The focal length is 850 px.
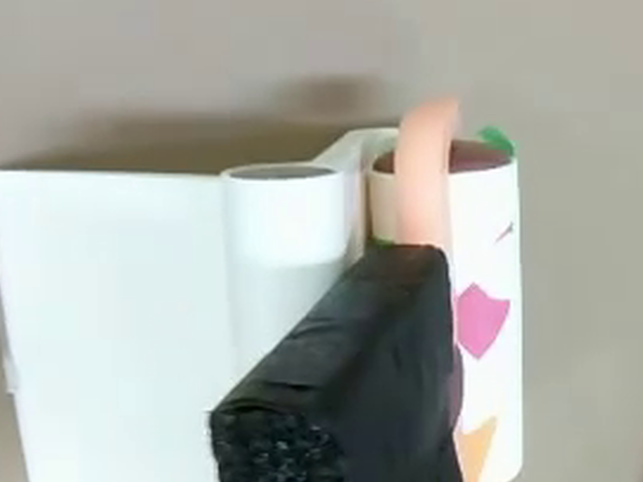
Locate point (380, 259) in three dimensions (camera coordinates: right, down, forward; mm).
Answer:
(12, 4, 172)

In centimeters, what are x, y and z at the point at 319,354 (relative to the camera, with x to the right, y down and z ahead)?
(0.0, 1.7, 12.8)

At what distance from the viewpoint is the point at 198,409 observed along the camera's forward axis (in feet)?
0.683

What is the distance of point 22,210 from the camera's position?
0.225m

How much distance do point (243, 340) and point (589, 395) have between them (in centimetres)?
21.9

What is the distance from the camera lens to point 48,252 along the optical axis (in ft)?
0.731

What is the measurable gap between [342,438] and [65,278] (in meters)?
0.131

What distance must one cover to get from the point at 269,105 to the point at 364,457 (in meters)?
0.163

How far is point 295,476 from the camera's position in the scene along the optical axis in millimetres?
113

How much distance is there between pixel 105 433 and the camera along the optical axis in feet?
0.742

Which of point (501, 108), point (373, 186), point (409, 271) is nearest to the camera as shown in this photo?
point (409, 271)

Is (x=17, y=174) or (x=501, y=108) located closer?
(x=17, y=174)

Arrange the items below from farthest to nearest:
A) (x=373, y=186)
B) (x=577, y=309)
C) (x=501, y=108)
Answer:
(x=577, y=309)
(x=501, y=108)
(x=373, y=186)

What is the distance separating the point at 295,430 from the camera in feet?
0.364

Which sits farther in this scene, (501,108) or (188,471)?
(501,108)

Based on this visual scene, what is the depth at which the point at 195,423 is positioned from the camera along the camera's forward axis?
0.688ft

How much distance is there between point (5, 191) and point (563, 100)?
0.202 m

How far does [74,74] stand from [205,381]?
0.097 metres

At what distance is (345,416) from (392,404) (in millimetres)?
22

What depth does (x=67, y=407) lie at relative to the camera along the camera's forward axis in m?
0.231

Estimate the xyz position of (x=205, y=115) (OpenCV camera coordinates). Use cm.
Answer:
(-3.5, -3.8, 25.5)

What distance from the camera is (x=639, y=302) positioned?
0.354 meters

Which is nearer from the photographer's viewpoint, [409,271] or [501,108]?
[409,271]
